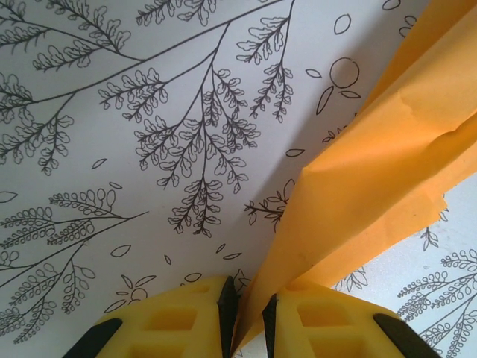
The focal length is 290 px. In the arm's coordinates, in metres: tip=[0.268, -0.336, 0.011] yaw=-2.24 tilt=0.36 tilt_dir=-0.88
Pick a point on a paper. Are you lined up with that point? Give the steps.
Paper: at (373, 171)
Spot straight below the gripper: (246, 285)
Offset right in the image: about 0.032 m
Offset up in the image: about 0.037 m
Image right, in the arm's axes = (cos(yaw), sin(yaw)) = (cos(-2.24), sin(-2.24)) = (-0.620, -0.784)
Image up, in the arm's axes = (-sin(yaw), cos(yaw)) = (0.784, -0.620)
Move = offset right * image right + offset up * image up = 0.032 * (-0.620, -0.784) + 0.037 * (0.784, -0.620) = (0.009, -0.048) m
Target = tip + move = (0.268, -0.336) + (0.009, -0.048) = (0.277, -0.384) m
Distance to move = sqrt(0.009^2 + (-0.048)^2) = 0.049 m
Lined up (within 0.02 m)? 0.049 >= 0.02, so no
